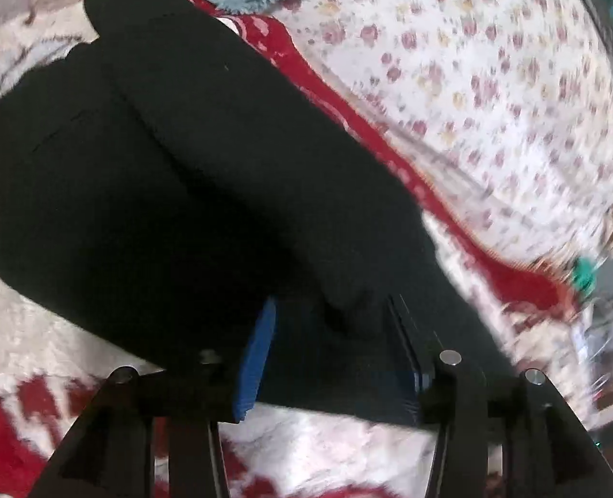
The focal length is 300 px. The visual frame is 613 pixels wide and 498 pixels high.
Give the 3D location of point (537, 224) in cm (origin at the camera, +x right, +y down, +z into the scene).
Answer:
(50.1, -4.7, 49.9)

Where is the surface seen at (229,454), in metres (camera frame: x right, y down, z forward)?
(-0.038, 0.096, 0.111)

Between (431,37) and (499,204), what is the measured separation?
328mm

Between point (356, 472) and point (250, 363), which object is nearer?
point (250, 363)

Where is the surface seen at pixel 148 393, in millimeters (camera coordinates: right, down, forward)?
(-43, 40, 66)

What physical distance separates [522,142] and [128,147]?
614mm

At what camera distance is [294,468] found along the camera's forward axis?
127 millimetres

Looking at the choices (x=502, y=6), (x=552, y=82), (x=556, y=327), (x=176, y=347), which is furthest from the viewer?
(x=556, y=327)

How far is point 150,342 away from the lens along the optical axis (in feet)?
0.338

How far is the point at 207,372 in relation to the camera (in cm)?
7.4

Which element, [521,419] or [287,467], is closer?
[521,419]

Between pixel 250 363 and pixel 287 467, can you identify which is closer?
pixel 250 363

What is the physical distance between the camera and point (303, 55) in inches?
13.54

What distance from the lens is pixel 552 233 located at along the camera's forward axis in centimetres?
51.5

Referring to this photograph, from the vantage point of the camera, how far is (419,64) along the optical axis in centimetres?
34.6

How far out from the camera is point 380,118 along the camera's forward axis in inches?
15.58

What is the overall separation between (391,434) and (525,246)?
1.865 feet

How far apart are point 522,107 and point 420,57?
0.806 feet

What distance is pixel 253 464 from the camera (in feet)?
0.378

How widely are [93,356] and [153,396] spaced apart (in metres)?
0.054

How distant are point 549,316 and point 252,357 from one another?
653mm

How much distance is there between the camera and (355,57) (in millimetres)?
343

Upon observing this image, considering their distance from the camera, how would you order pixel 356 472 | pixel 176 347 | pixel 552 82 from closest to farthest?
1. pixel 176 347
2. pixel 356 472
3. pixel 552 82
